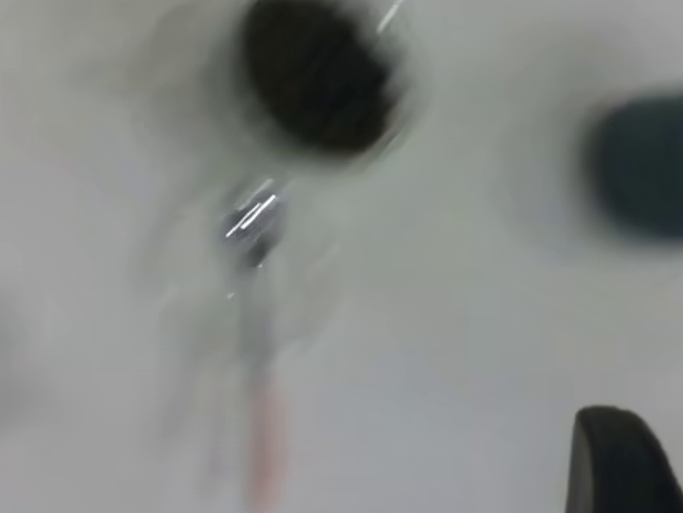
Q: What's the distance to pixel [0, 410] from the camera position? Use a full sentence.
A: Measured from the camera, pixel [0, 410] is 42.3 centimetres away.
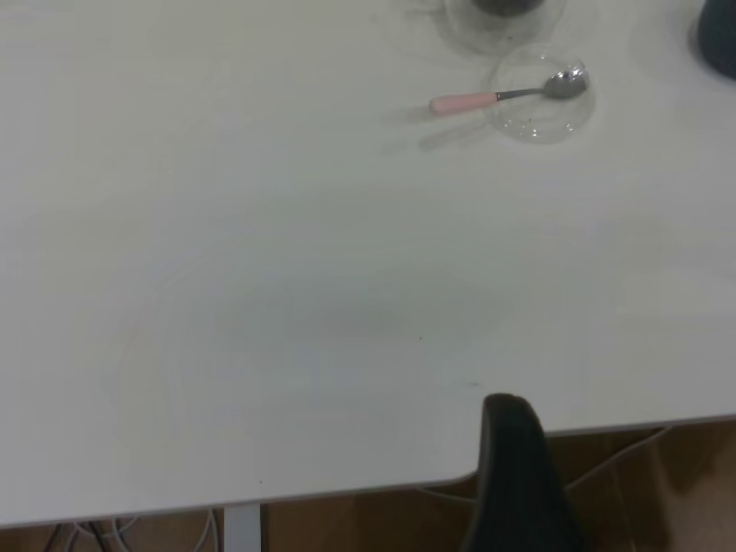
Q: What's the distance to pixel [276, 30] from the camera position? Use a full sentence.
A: Measured from the camera, pixel [276, 30] is 61.2 centimetres away.
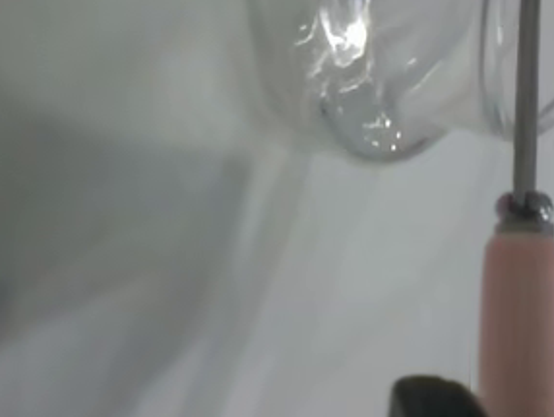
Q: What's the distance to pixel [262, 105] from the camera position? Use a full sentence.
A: Measured from the camera, pixel [262, 105] is 16.6 centimetres away.
